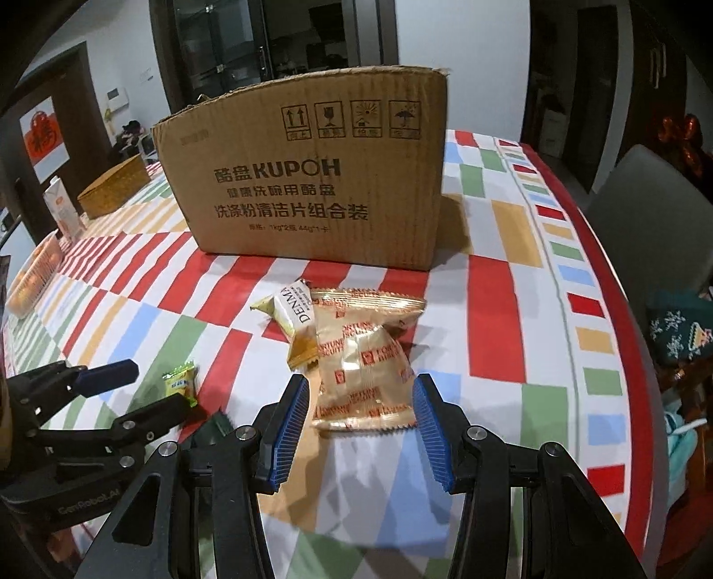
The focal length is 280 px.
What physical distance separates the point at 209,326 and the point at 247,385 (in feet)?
0.226

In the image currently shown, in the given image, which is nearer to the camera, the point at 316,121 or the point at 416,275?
the point at 316,121

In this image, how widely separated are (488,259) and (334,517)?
0.742 ft

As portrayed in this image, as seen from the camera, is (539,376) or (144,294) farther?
(144,294)

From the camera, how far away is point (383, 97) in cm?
11.4

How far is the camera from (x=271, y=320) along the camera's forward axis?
0.198 metres

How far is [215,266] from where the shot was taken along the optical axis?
0.807ft

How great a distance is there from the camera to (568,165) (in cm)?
211.5

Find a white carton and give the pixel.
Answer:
(62, 209)

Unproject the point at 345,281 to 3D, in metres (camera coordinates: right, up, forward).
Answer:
(-0.012, 0.020, 0.216)

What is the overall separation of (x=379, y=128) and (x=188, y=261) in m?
0.244

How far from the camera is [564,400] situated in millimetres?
137

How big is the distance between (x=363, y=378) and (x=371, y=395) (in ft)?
0.036

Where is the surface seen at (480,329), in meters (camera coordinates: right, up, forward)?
(0.084, -0.016, 0.179)

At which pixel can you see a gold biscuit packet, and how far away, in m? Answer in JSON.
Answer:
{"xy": [363, 363], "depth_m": 0.135}

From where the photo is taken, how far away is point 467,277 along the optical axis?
0.210 m

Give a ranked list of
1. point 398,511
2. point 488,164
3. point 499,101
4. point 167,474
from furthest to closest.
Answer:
point 499,101, point 488,164, point 398,511, point 167,474

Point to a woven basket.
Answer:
[113, 187]

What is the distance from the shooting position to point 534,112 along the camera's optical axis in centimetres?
211.7

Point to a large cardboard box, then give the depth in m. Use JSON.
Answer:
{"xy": [311, 187], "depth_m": 0.172}

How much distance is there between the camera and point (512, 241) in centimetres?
23.6

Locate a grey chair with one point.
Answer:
[650,214]
